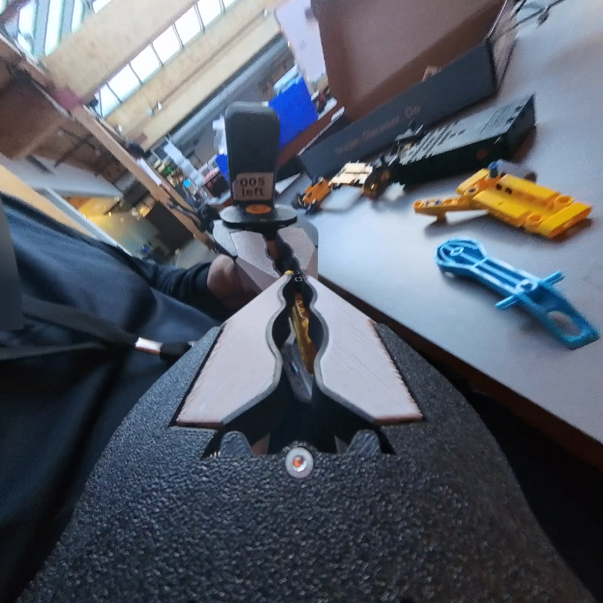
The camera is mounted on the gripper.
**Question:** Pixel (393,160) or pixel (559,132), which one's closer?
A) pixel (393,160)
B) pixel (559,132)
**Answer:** B

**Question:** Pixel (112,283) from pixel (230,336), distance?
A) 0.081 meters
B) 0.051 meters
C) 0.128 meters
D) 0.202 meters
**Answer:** D

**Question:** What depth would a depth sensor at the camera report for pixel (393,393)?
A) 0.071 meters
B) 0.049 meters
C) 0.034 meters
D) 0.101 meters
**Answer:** A

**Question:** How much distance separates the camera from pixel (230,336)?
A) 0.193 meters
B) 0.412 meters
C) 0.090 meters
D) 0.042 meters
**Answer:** C

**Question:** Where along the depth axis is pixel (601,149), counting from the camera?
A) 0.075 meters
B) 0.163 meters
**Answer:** B

